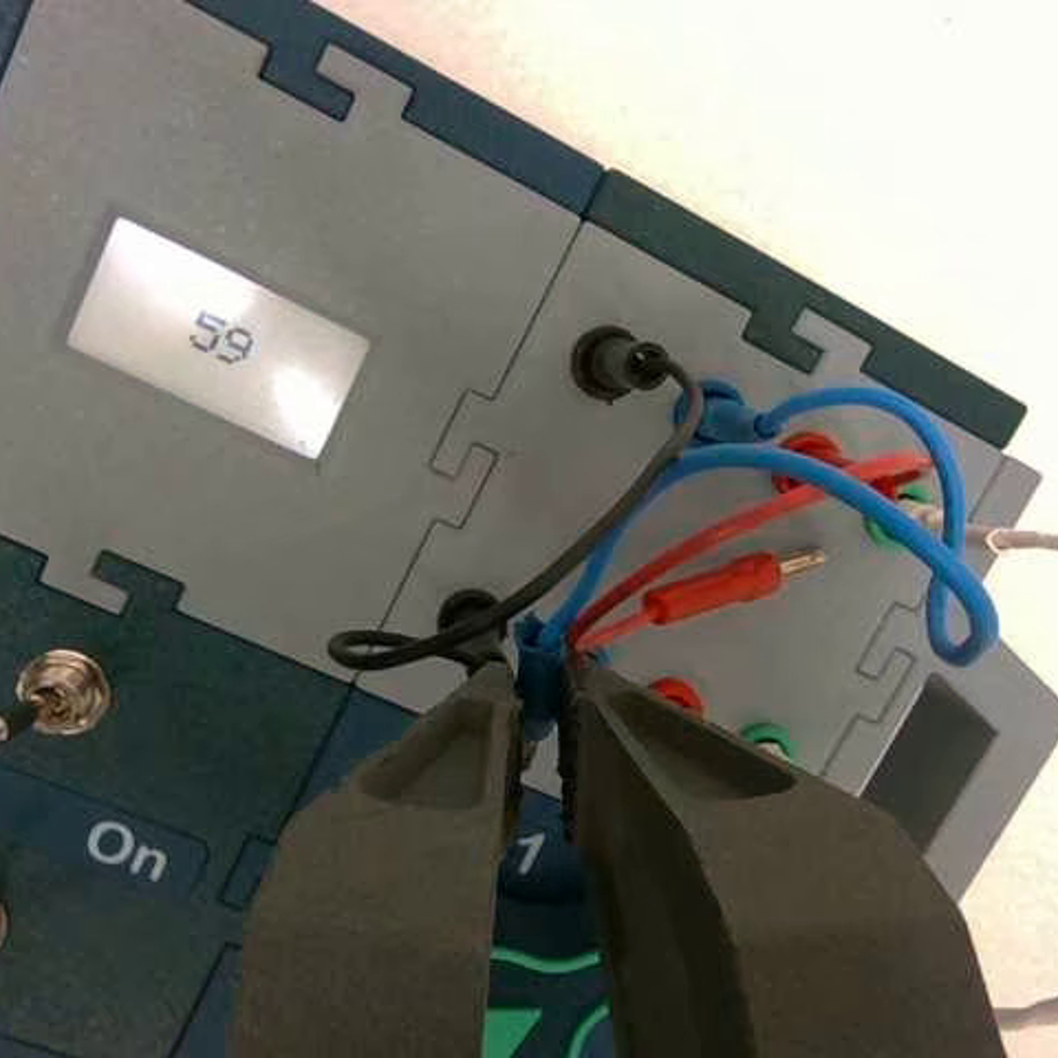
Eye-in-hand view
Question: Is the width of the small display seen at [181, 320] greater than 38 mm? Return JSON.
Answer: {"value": false}

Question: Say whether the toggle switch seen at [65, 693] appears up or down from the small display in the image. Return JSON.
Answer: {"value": "down"}

